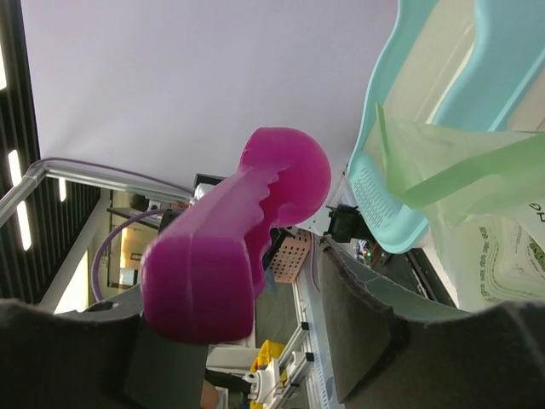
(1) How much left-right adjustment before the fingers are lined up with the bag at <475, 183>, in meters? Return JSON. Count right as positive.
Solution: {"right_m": 0.150}
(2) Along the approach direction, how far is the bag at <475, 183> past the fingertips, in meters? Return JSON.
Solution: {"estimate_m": 0.081}
